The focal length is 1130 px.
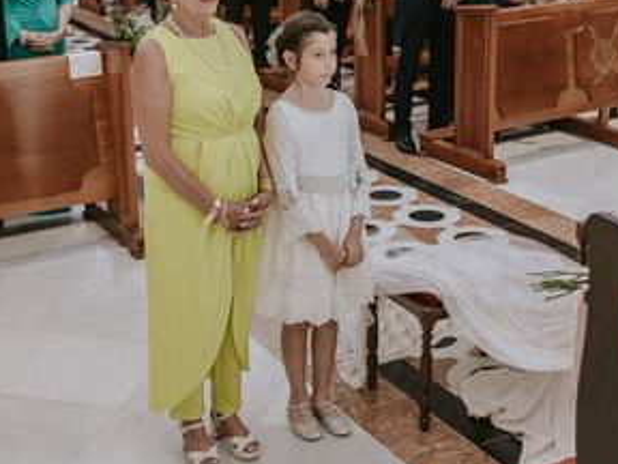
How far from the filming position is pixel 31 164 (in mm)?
5308

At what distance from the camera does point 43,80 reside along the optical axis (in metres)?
5.23

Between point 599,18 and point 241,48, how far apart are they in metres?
3.94

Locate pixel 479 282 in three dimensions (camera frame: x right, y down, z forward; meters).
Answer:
(0.58, 0.17, 3.83)

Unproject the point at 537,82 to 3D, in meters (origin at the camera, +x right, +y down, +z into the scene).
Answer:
(1.34, -0.87, 6.53)

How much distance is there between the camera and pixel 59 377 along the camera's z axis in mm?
4280

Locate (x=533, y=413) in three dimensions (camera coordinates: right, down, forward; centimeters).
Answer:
(75, 60, 376)

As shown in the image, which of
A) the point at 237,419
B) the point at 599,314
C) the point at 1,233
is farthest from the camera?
the point at 1,233

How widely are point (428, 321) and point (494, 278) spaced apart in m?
0.35

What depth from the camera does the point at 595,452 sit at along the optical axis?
9.06ft

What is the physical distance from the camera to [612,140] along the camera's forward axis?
693cm

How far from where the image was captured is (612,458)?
8.87 ft

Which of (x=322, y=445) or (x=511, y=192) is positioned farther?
(x=511, y=192)

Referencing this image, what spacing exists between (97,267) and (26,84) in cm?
89

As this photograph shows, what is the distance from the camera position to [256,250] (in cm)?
349

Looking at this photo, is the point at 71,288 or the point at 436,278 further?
the point at 71,288

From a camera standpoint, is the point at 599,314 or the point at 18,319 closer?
the point at 599,314

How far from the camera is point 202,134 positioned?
10.7 feet

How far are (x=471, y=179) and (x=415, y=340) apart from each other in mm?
2035

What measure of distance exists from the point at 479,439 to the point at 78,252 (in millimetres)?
2453

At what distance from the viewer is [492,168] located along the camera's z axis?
6.27 meters

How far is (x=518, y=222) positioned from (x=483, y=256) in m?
1.62

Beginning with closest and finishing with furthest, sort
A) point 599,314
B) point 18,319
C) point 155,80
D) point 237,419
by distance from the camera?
point 599,314 → point 155,80 → point 237,419 → point 18,319
